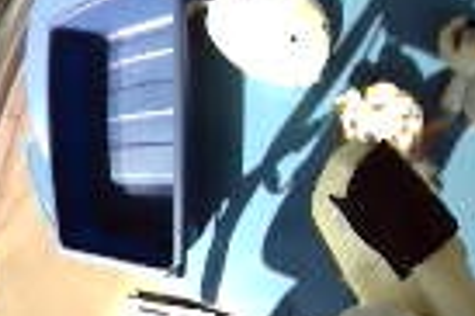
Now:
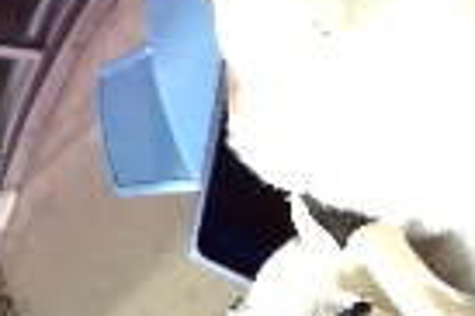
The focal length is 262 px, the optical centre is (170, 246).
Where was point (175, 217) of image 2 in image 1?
hidden
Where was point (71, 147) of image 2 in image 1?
[22, 207]
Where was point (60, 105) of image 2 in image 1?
[8, 172]
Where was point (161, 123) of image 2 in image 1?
hidden
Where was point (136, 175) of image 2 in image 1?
hidden
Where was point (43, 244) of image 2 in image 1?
[14, 303]
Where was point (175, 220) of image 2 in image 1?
hidden
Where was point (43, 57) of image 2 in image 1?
out of view
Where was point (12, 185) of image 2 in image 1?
out of view
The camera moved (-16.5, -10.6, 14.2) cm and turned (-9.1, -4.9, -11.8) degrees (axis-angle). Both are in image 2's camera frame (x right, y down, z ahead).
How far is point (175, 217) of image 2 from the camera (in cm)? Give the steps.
Match in image 1: hidden, so can't triangulate
Depth by eye ≈ 132.5 cm
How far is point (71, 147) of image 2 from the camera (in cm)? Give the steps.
Match in image 1: (22, 207)
Lens distortion: too large to triangulate
Depth by eye ≈ 166.8 cm
